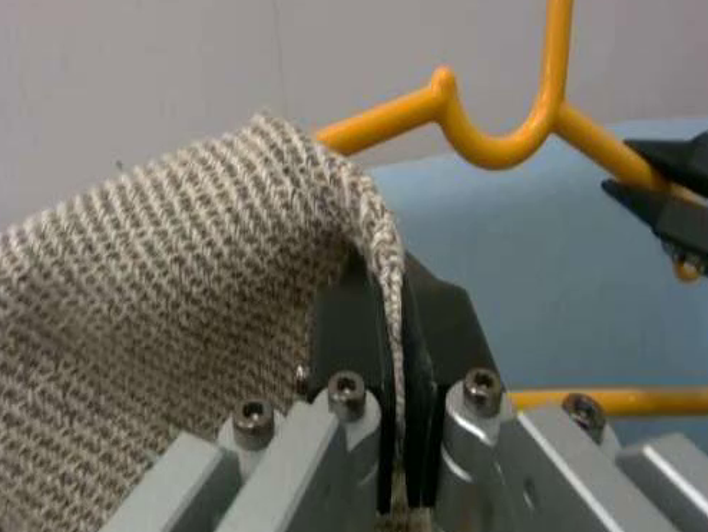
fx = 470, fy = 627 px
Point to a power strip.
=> This photo doesn't show any power strip.
If I'm looking through this camera, how far away is the knitted garment at (x=96, y=352)?
=> Maybe 0.137 metres.
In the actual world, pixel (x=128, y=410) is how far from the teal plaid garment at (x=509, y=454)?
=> There isn't a teal plaid garment in this view.
